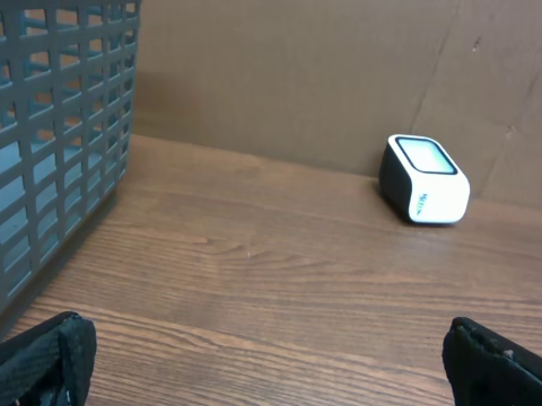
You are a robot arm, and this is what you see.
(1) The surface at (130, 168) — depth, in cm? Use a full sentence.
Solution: The estimated depth of the surface at (130, 168) from the camera is 51.9 centimetres.
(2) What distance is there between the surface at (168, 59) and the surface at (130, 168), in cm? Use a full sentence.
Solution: As the crow flies, the surface at (168, 59) to the surface at (130, 168) is 19.5 centimetres.
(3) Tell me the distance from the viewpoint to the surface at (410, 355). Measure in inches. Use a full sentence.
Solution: The surface at (410, 355) appears at a camera distance of 12.1 inches.
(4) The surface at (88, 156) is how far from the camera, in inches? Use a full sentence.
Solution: Relative to the camera, the surface at (88, 156) sits at a depth of 12.1 inches.
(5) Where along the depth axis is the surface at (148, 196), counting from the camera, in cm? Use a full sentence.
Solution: Looking through the camera, the surface at (148, 196) is about 46.0 centimetres away.
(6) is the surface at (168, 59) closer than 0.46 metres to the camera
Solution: no
